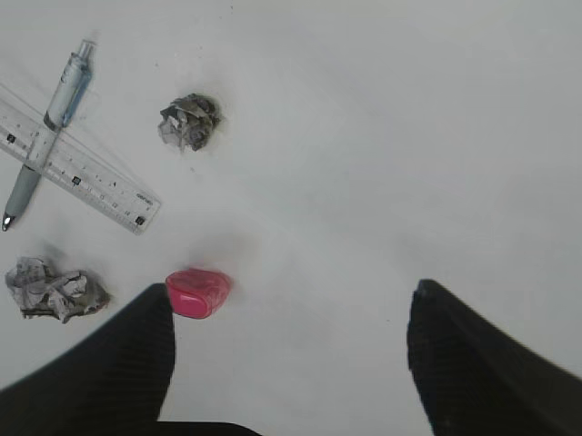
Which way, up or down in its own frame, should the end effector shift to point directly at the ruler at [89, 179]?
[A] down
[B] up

A

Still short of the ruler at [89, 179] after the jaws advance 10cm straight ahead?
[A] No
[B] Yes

B

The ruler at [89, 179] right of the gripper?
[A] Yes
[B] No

B

